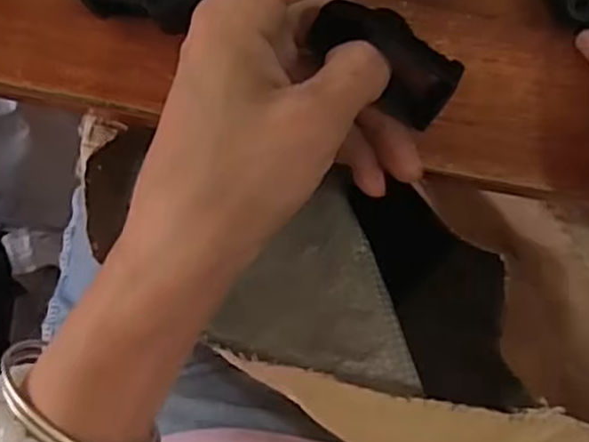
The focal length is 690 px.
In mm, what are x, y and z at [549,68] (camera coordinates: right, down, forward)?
(98, -58, 255)

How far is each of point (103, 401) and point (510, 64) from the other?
7.28 inches

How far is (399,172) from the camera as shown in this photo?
0.743ft

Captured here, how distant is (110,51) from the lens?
266 millimetres

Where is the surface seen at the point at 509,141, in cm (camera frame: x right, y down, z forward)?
(8.2, -3.0, 25.6)

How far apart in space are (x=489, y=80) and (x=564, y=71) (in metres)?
0.03

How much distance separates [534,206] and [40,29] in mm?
239

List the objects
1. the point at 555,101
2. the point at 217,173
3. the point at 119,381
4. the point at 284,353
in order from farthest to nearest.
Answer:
the point at 284,353 > the point at 555,101 > the point at 119,381 > the point at 217,173

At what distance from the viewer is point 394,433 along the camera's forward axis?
0.924ft

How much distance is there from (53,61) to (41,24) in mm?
16

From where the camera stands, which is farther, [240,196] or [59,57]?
[59,57]

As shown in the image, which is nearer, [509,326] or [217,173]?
[217,173]

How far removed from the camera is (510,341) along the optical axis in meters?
0.34

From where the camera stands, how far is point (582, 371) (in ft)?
1.13

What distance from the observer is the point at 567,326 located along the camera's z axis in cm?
34.3

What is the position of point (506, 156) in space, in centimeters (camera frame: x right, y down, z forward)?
(8.1, -2.5, 25.7)

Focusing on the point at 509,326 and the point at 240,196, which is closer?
the point at 240,196

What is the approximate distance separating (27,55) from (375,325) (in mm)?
197

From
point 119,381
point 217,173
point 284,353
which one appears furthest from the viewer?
point 284,353

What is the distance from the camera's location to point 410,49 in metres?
0.22

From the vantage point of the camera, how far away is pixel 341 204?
37.8 centimetres

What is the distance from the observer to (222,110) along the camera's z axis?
190mm

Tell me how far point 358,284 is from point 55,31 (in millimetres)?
183
